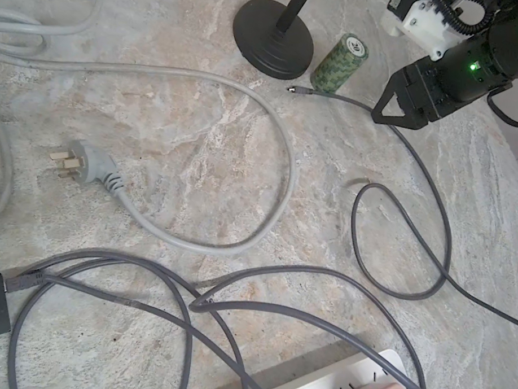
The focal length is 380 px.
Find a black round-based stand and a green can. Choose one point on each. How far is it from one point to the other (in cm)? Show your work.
Black round-based stand: pixel (277, 52), depth ~ 47.0 cm
Green can: pixel (342, 62), depth ~ 45.3 cm
Offset across the image ~ 7.7 cm
Depth offset = 47.0 - 45.3 = 1.7 cm
Straight-line distance = sqrt(offset across the image**2 + depth offset**2) = sqrt(7.7**2 + 1.7**2) = 7.9 cm
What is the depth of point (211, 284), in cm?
34.7
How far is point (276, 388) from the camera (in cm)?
32.7
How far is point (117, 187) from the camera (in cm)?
32.9
